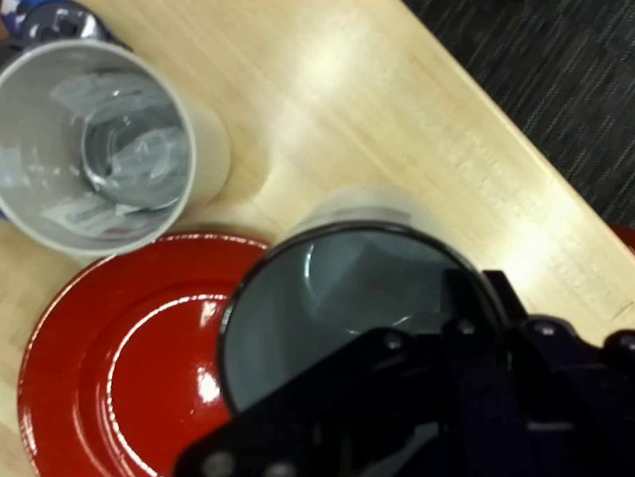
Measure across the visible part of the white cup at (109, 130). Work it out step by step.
Actual span ≈ 11.3 cm
Endpoints: (33, 238), (152, 70)
Span in the image = √((152 - 33)² + (238 - 70)²) = 206 px
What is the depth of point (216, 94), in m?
0.35
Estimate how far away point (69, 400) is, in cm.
36.3
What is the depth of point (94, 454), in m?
0.37
